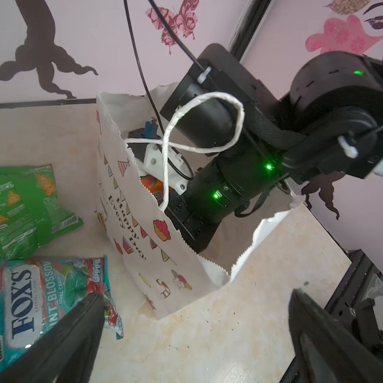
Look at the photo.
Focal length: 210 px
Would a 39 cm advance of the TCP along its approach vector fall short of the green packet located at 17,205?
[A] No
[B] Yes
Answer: A
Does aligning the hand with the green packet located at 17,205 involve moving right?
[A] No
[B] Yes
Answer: A
